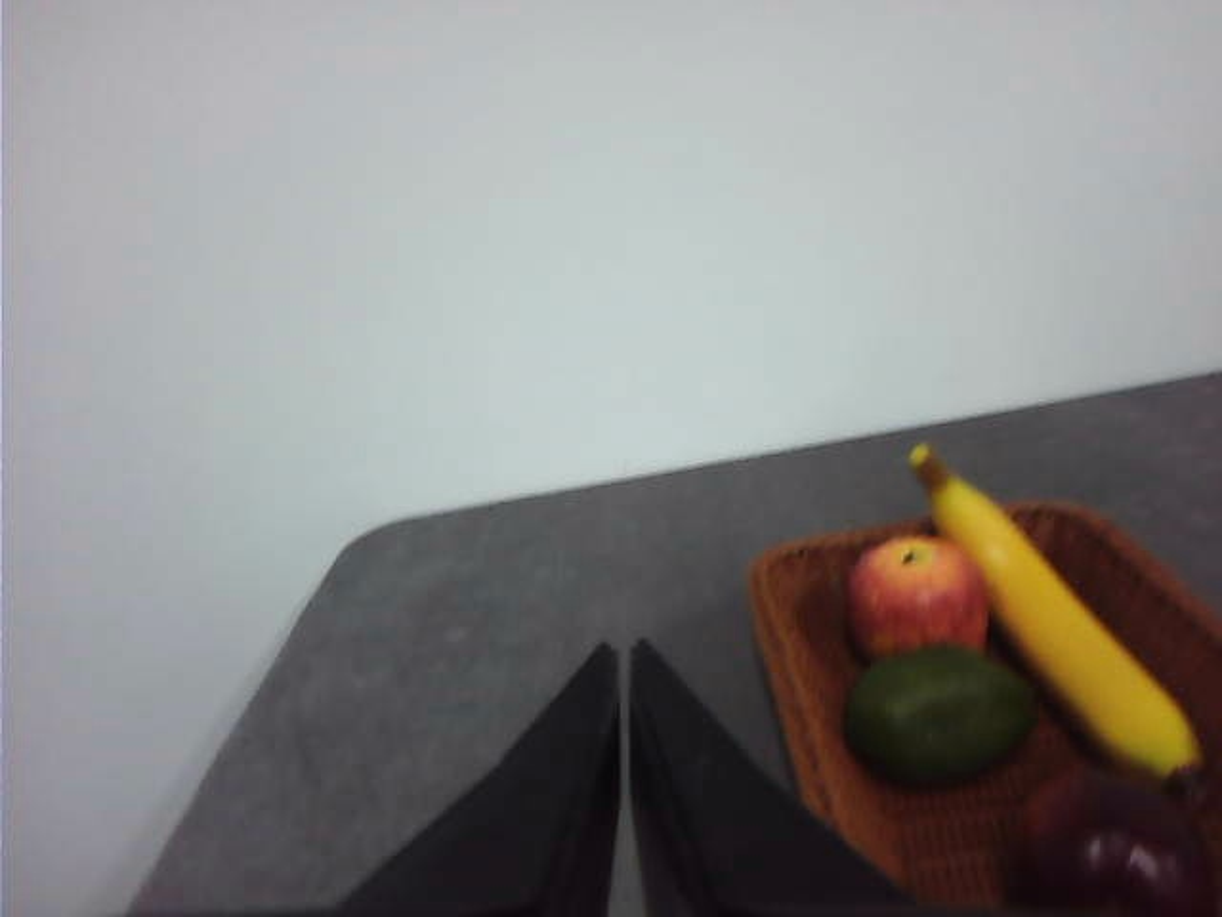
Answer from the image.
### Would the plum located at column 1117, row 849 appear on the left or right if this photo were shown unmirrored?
Right

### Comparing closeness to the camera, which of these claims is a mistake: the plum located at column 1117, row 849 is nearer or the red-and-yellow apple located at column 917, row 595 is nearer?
The red-and-yellow apple is nearer

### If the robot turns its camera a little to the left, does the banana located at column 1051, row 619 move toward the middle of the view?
No

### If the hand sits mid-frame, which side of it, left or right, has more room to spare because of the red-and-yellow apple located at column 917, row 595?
Left

